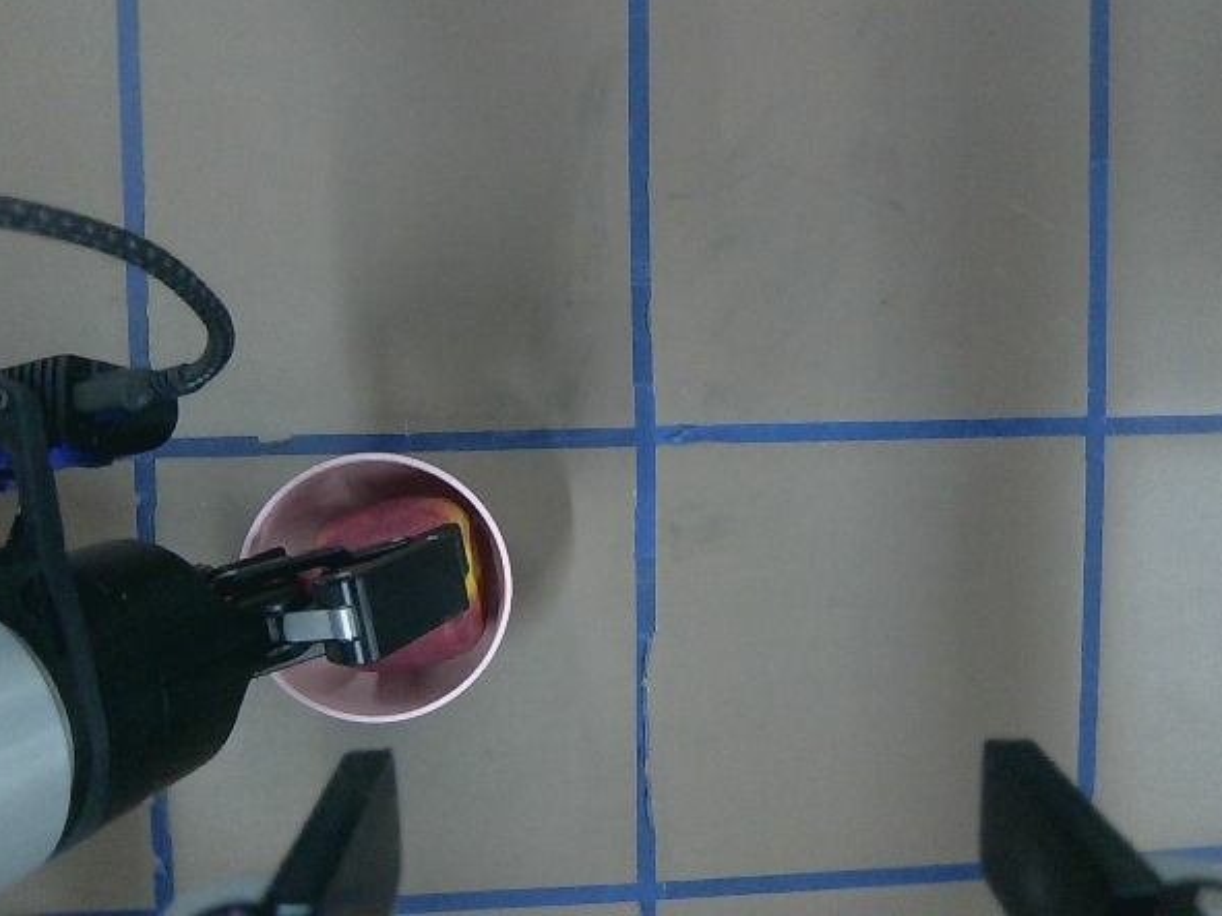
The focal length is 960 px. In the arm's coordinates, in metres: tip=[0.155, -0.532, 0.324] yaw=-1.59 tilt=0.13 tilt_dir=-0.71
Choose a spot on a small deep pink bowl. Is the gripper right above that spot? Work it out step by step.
Small deep pink bowl: at (340, 486)
Spot straight below the gripper: (589, 535)
Error right in the image ≈ -0.114 m
Error up in the image ≈ 0.031 m
Image right, in the arm's axes = (cos(yaw), sin(yaw)) = (cos(-1.59), sin(-1.59)) = (-0.019, -1.000)
Image up, in the arm's axes = (-sin(yaw), cos(yaw)) = (1.000, -0.019)
Move = error right × image right + error up × image up = -0.114 × (-0.019, -1.000) + 0.031 × (1.000, -0.019) = (0.033, 0.113) m
New position = tip + move = (0.155, -0.532) + (0.033, 0.113) = (0.188, -0.419) m
Distance to move = √(0.033² + 0.113²) = 0.118 m
Lined up (within 0.02 m)? 0.118 ≥ 0.02, so no
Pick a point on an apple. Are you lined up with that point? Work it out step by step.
Apple: at (385, 522)
Spot straight below the gripper: (589, 535)
Error right in the image ≈ -0.092 m
Error up in the image ≈ 0.015 m
Image right, in the arm's axes = (cos(yaw), sin(yaw)) = (cos(-1.59), sin(-1.59)) = (-0.019, -1.000)
Image up, in the arm's axes = (-sin(yaw), cos(yaw)) = (1.000, -0.019)
Move = error right × image right + error up × image up = -0.092 × (-0.019, -1.000) + 0.015 × (1.000, -0.019) = (0.017, 0.092) m
New position = tip + move = (0.155, -0.532) + (0.017, 0.092) = (0.172, -0.440) m
Distance to move = √(0.017² + 0.092²) = 0.094 m
Lined up (within 0.02 m)? 0.094 ≥ 0.02, so no
